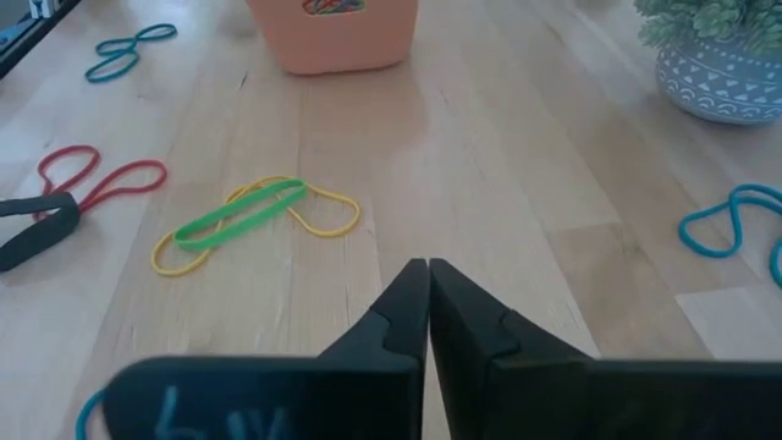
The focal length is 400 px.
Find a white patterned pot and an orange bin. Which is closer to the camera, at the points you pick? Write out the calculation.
White patterned pot: pixel (721, 83), depth ≈ 24.8 cm
Orange bin: pixel (357, 40), depth ≈ 31.7 cm
Compare the depths: 24.8 < 31.7
Answer: white patterned pot
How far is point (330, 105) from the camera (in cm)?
31.3
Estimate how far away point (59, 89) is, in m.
0.345
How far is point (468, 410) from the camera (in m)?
0.073
